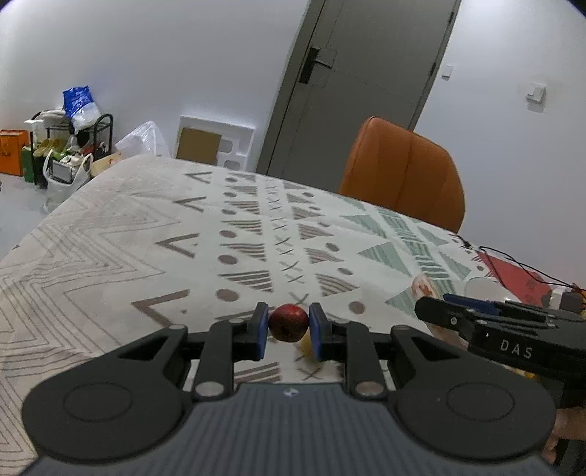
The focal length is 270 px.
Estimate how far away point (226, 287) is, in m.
0.221
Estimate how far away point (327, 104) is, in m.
1.430
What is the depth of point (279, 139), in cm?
153.6
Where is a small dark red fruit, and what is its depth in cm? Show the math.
Location: (288, 321)
Edges: (279, 340), (296, 305)
Size in pixels = √((296 − 279)² + (340 − 305)²) = 39 px
Actual size ≈ 1.9 cm
Depth = focal length × actual size ÷ size in pixels = 270 × 1.9 ÷ 39 = 13.2 cm
